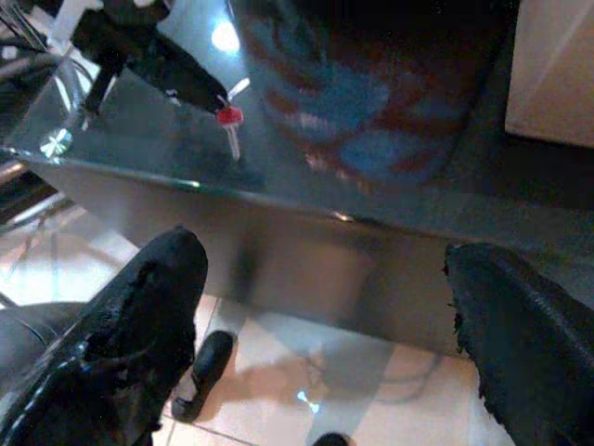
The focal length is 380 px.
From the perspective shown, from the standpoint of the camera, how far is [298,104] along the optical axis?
0.947ft

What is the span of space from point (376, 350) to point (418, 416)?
5.07 inches

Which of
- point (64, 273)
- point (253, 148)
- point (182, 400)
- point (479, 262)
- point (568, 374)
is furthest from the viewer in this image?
point (64, 273)

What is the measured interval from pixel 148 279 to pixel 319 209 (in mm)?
188

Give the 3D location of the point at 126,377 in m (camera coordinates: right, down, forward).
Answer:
(-0.029, 0.027, 0.063)

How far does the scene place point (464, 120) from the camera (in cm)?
26.5

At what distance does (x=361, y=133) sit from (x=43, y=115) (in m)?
0.275

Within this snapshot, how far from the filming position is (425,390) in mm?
671

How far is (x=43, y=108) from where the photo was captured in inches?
12.93

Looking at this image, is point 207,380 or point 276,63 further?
point 207,380

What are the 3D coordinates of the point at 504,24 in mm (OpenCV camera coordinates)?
(167, -155, 297)

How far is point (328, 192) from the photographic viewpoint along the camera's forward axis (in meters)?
0.256

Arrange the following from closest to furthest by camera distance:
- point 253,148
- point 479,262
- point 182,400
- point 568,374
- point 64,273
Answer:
1. point 568,374
2. point 479,262
3. point 253,148
4. point 182,400
5. point 64,273

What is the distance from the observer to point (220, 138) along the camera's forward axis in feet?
0.929

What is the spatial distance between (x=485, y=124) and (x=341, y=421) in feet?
1.963

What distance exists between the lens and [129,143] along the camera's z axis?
29.3cm

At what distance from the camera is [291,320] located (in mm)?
759

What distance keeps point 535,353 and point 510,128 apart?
233mm

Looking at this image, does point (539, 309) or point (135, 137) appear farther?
point (135, 137)

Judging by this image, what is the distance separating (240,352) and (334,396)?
0.200 meters

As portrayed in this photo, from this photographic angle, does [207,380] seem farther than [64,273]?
No

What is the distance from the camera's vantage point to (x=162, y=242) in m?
0.088

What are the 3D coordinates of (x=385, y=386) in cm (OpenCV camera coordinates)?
(16.5, 30.8, 68.4)
